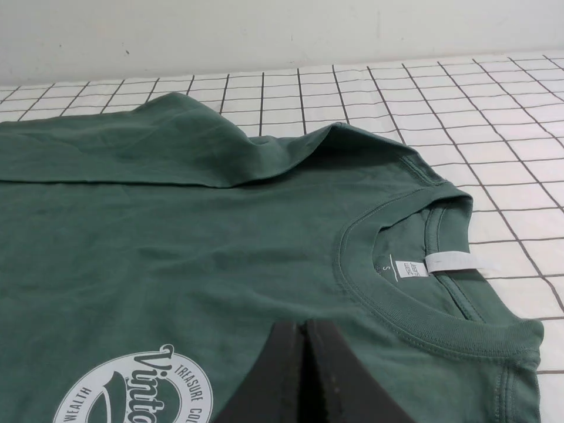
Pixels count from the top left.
Locate a plain white strip and estimate the distance from the camera (centimeters). Write NOT_FOUND for anything that's not in the picture.
(449, 261), 37.1 cm
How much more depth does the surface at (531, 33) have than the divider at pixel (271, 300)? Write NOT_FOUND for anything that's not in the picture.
NOT_FOUND
What is the depth value of the surface at (277, 199)?
Roughly 45.3 cm.
how far is the surface at (481, 159) from the surface at (379, 83) in real life
Roughly 22.2 cm.
Where in the image can you see a round white logo? Write NOT_FOUND for anything that's not in the picture.
(134, 388)
